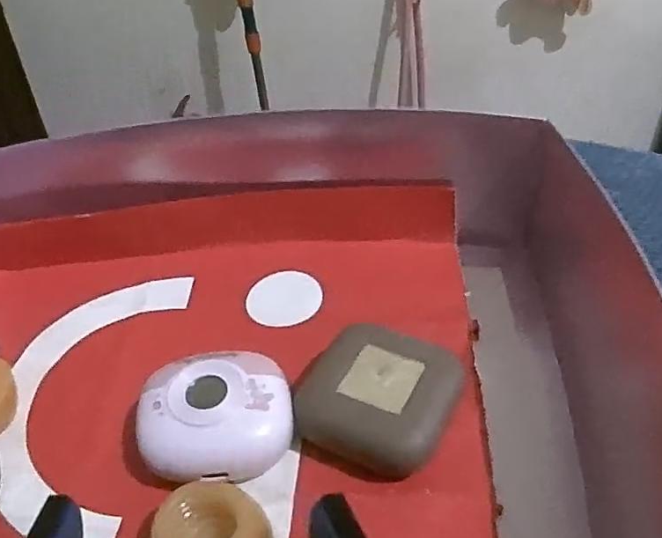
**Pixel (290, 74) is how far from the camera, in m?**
1.346 m

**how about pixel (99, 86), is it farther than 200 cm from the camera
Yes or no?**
No

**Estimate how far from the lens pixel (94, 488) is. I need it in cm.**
15.8 cm

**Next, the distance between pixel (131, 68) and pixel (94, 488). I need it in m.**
1.413 m

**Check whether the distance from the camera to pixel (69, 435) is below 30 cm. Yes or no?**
Yes

